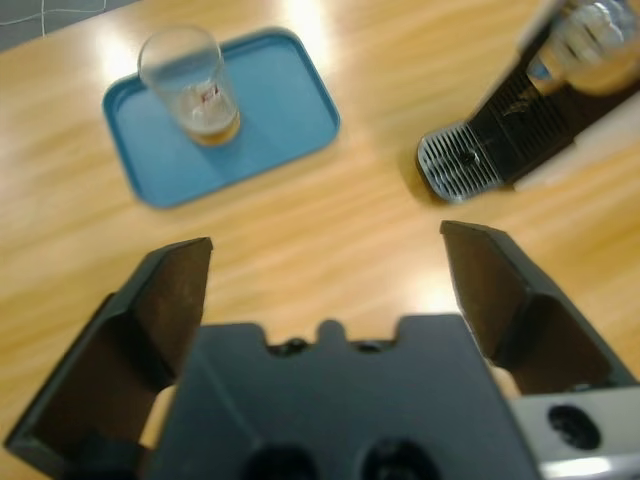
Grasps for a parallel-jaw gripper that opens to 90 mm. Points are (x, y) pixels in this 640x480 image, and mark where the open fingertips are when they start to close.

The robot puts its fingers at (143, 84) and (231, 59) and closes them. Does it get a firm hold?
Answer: Yes

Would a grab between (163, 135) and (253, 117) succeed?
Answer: No

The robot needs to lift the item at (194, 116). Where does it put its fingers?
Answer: [[151, 105], [235, 67]]

